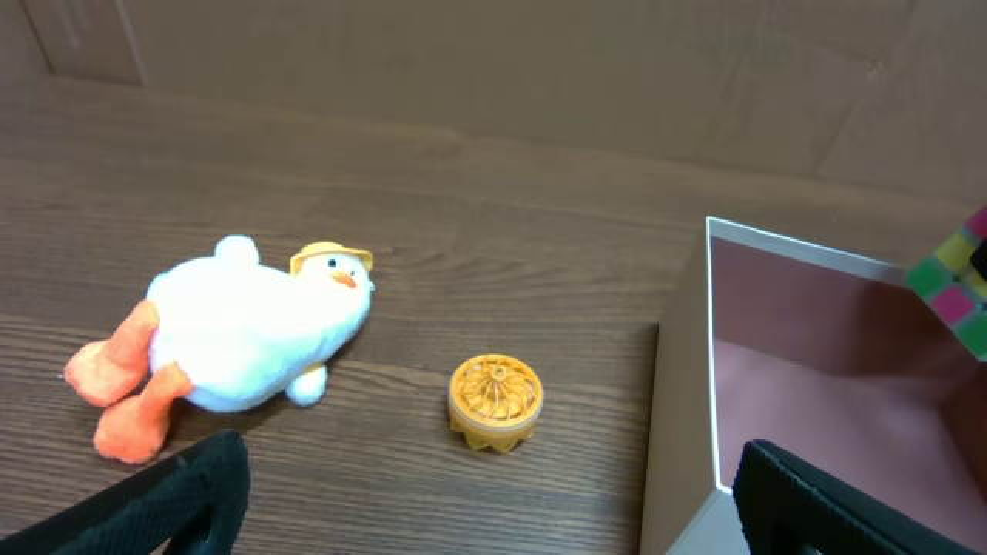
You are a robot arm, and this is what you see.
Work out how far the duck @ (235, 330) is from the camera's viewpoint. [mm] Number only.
235

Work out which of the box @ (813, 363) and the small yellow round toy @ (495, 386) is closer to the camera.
small yellow round toy

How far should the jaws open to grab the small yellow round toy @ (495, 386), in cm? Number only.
4.8

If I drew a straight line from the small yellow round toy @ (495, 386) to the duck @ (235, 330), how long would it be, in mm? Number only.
134

